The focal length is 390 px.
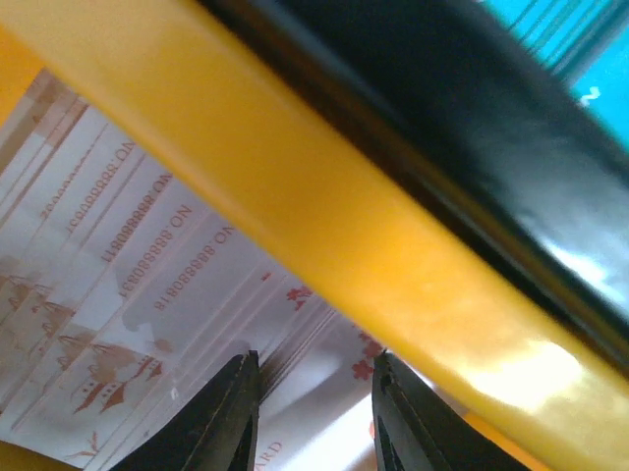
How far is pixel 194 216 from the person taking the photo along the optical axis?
85mm

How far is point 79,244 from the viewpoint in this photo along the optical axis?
8.5 centimetres

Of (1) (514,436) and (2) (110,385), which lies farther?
(2) (110,385)

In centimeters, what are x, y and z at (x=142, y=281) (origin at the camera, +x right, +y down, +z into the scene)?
(-3.9, 1.0, 8.8)

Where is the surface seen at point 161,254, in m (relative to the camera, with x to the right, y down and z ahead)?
(-0.034, 0.003, 0.087)

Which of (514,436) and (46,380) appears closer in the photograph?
(514,436)

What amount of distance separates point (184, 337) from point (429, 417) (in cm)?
5.7

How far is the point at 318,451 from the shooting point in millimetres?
99

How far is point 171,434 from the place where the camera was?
60 millimetres

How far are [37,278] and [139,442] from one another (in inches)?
1.89

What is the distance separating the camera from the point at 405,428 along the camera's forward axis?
0.069m

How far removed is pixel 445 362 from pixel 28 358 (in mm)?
93

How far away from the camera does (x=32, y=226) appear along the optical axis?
8.3 cm

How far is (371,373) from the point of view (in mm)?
96

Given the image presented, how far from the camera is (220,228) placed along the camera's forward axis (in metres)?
0.086

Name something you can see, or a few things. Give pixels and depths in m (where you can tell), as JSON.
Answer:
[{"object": "orange wall", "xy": [324, 226]}, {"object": "pale cards", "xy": [313, 393], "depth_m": 0.095}]

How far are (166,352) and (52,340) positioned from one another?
0.027 meters
